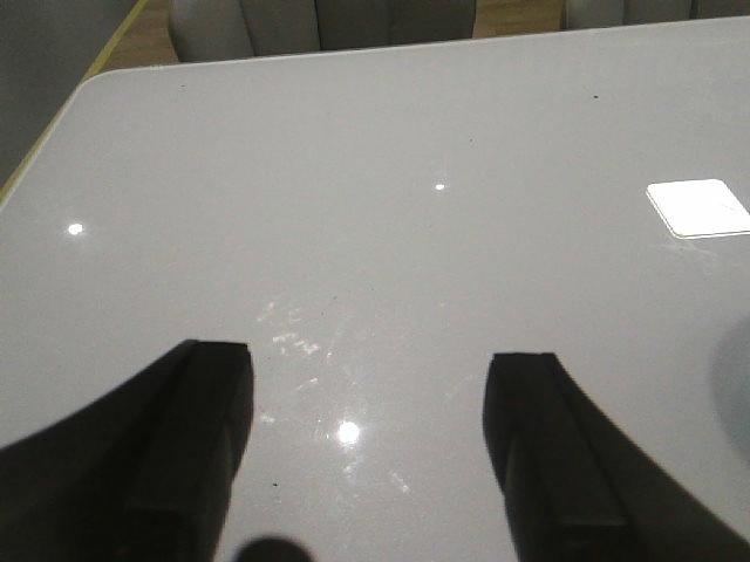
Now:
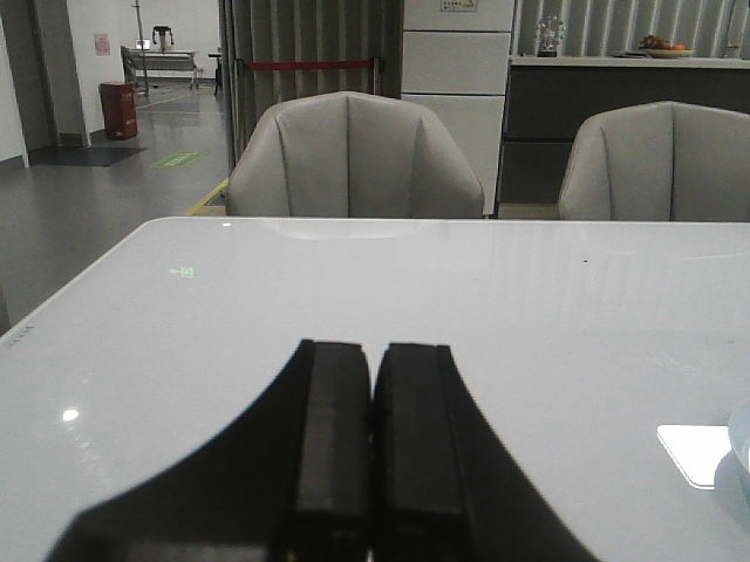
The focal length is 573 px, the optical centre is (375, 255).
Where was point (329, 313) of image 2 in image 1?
[309, 207]
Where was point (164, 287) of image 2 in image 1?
[120, 185]
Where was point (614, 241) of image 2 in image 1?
[629, 60]
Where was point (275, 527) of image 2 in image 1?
on the gripper
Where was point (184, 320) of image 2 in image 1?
[149, 233]
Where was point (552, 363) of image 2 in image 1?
[557, 259]
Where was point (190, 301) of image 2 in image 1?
[152, 204]
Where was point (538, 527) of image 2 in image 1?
on the gripper
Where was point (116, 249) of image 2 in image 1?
[56, 131]
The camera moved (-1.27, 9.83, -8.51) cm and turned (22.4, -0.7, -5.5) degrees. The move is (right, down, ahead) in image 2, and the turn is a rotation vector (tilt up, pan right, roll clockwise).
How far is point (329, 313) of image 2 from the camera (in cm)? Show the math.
Same point in image 1: (309, 207)
Lens distortion: small
Corrected for the turn = (309, 207) rotated by (-22.4, 0.7, 5.5) degrees = (307, 430)
Disparity in y = 430 − 313 = 117 px
Pixels from centre = 430 − 255 = 175 px
Depth = (focal length × move down − pixels from centre × move ahead) ÷ disparity = (573 × 9.83 − 175 × (-8.51)) ÷ 117 = (5632.59 − (-1489.25)) ÷ 117 = 7121.84 ÷ 117 = 60.9 cm
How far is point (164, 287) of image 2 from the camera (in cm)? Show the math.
Same point in image 1: (120, 185)
Lens distortion: small
Corrected for the turn = (120, 185) rotated by (-22.4, 0.7, 5.5) degrees = (120, 388)
Disparity in y = 388 − 287 = 101 px
Pixels from centre = 388 − 255 = 133 px
Depth = (focal length × move down − pixels from centre × move ahead) ÷ disparity = (573 × 9.83 − 133 × (-8.51)) ÷ 101 = (5632.59 − (-1131.83)) ÷ 101 = 6764.42 ÷ 101 = 67.0 cm
